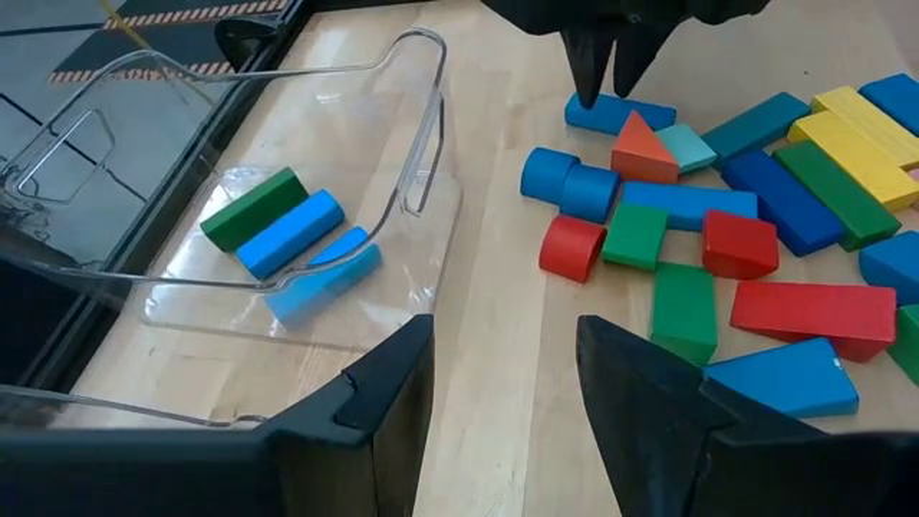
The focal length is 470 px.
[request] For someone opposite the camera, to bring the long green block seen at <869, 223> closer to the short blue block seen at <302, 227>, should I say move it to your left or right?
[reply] right
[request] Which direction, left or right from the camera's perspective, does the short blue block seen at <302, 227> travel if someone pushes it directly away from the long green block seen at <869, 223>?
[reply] left
